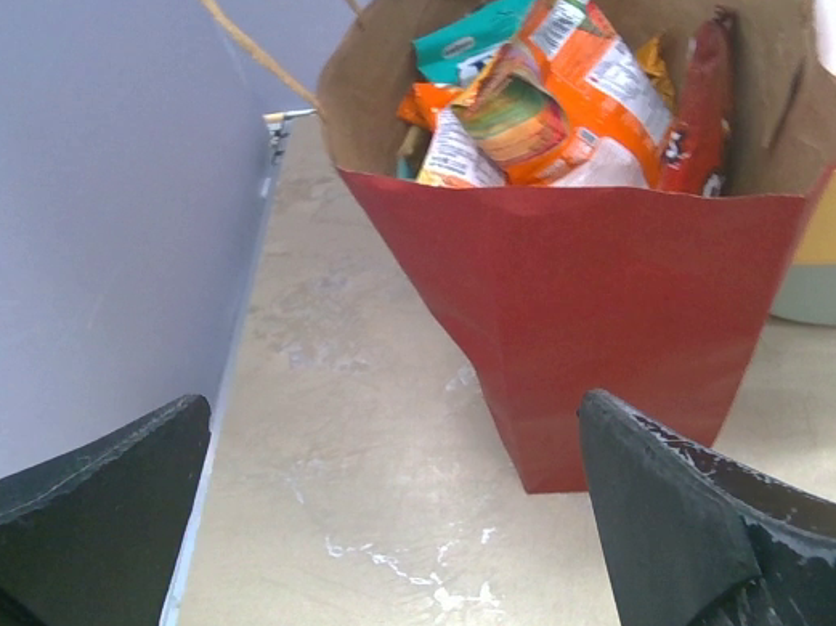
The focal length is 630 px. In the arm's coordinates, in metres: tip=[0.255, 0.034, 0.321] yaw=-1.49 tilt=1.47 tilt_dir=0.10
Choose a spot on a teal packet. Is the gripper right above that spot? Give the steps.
Teal packet: pixel (453, 53)
Spot straight below the gripper: (500, 622)
Error right in the image ≈ 0.009 m, ignoring height (the point only appears left of the landing spot because of the viewpoint)
Error up in the image ≈ 0.301 m
Image right, in the arm's axes = (cos(yaw), sin(yaw)) = (cos(-1.49), sin(-1.49)) = (0.081, -0.997)
Image up, in the arm's axes = (-sin(yaw), cos(yaw)) = (0.997, 0.081)
Move = error right · image right + error up · image up = 0.009 · (0.081, -0.997) + 0.301 · (0.997, 0.081) = (0.301, 0.015) m
Goal = tip + move = (0.255, 0.034) + (0.301, 0.015) = (0.556, 0.049) m
Length of the move = √(0.301² + 0.015²) = 0.301 m
Lined up (within 0.02 m)? 0.301 ≥ 0.02, so no
